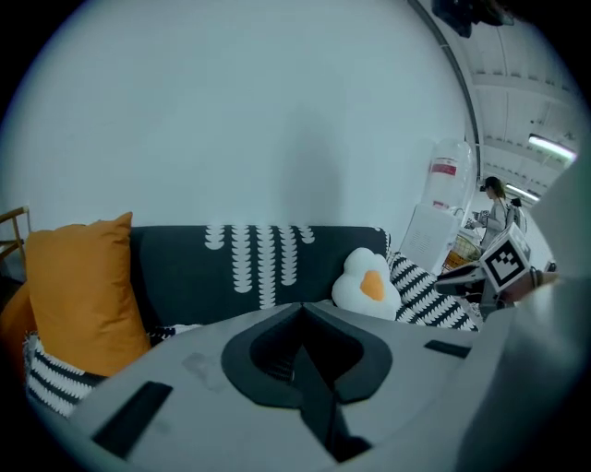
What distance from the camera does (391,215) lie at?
26.25 inches

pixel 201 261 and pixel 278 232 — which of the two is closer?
pixel 201 261

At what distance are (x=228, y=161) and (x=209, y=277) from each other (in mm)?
293

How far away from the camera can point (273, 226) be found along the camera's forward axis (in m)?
0.404

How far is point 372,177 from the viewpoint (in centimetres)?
50.7

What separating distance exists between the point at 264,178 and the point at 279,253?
0.210 metres

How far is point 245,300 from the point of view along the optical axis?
0.354m

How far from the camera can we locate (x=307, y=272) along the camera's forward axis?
428 mm

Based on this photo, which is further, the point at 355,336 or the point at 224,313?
the point at 224,313

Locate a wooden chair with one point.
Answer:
(11, 231)

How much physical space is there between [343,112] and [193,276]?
2.119 ft

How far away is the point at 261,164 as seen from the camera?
334 mm

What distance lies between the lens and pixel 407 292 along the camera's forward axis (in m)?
0.499

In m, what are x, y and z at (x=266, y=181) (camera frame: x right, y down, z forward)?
(-0.091, -0.151, 0.356)

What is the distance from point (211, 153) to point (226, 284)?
1.080ft

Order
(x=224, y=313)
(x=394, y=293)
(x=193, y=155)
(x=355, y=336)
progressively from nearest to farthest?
1. (x=355, y=336)
2. (x=193, y=155)
3. (x=224, y=313)
4. (x=394, y=293)

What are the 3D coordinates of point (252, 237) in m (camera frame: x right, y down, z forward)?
(-0.123, 0.001, 0.351)

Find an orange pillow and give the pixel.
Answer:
(84, 290)

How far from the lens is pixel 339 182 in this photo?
17.79 inches
